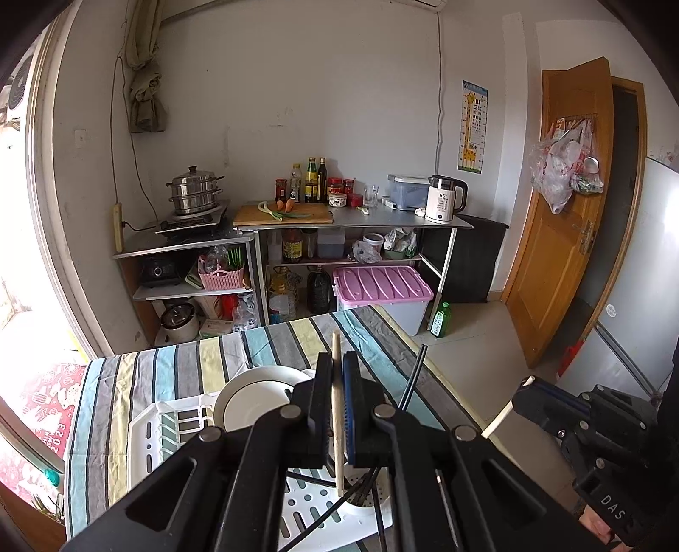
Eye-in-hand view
In camera coordinates, pixel column 400, row 192 has a depth of 1.4 meters.
The z-distance from the camera to pixel column 462, row 212 is 1.7 meters.
Seen from the camera, pixel column 422, row 179 lies at a depth of 1.4 meters.
In camera coordinates, pixel column 445, row 117 has a depth of 1.3 meters.
From the lens, pixel column 462, row 120 is about 1.3 meters away.
